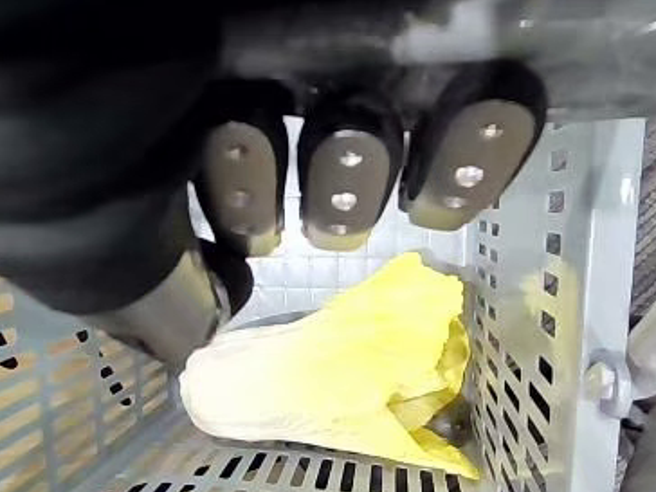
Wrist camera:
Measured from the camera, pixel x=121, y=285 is 76 mm away.
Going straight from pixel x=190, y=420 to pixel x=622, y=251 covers 283 mm.
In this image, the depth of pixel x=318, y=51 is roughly 78 mm.
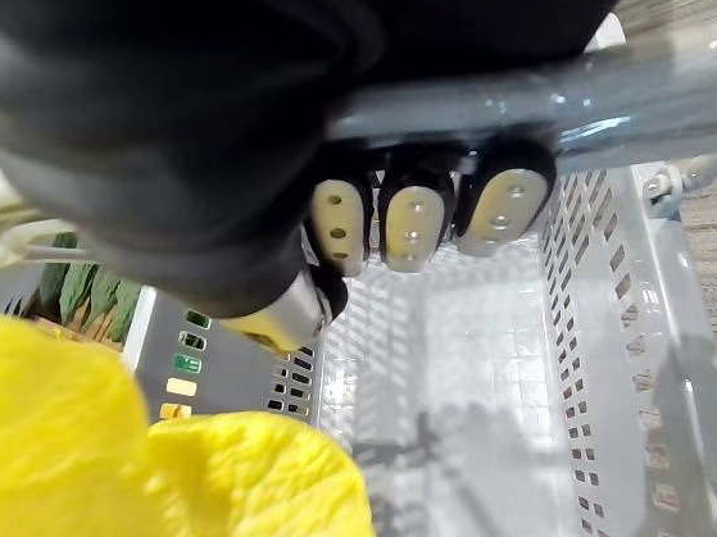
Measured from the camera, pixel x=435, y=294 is 383 mm away.
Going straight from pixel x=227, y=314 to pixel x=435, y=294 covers 317 mm.
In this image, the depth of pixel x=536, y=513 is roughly 293 mm.
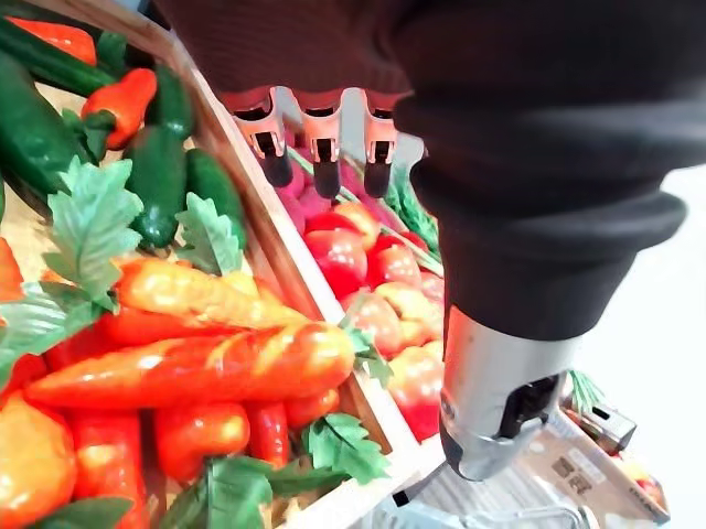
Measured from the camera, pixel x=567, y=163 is 50 mm away.
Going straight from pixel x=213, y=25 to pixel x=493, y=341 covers 92 mm.
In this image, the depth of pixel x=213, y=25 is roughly 69 mm.
